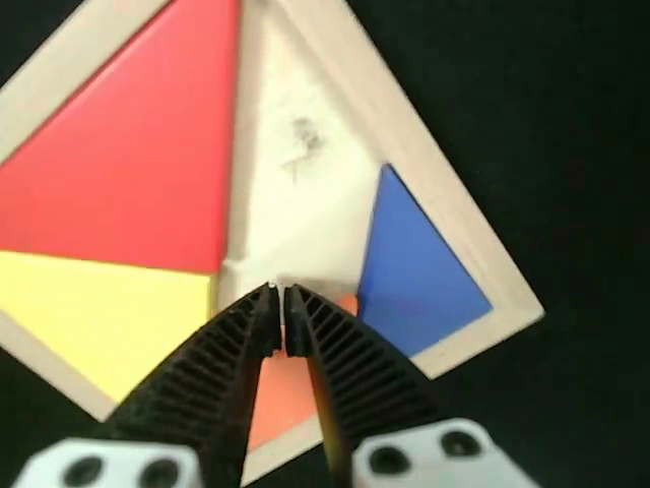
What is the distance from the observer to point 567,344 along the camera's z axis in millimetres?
135

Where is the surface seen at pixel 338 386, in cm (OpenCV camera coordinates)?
(0.4, 3.0, 9.3)

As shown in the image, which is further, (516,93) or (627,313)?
(627,313)

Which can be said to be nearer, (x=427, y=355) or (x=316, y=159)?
(x=316, y=159)

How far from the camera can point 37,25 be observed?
10.0cm

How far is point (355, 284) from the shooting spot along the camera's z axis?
125 mm

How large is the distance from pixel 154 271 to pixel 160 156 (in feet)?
0.10

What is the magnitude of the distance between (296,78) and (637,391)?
139 mm

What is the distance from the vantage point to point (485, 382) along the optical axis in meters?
0.14

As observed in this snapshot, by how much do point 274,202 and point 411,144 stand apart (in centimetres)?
3.6

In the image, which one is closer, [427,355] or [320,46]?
[320,46]

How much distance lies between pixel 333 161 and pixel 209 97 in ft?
0.10

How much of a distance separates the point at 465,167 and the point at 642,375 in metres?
0.09

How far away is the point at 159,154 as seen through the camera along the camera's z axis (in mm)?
106

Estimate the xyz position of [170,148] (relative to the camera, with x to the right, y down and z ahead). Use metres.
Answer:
(-0.034, -0.020, 0.105)

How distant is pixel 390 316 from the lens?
0.412 feet

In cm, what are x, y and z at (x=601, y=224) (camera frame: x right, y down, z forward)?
(7.3, -0.3, 12.0)

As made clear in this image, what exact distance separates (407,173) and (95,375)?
0.341 ft

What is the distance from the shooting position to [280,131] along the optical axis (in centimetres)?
10.8

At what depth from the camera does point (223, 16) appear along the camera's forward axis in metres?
0.09

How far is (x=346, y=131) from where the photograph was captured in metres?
0.11
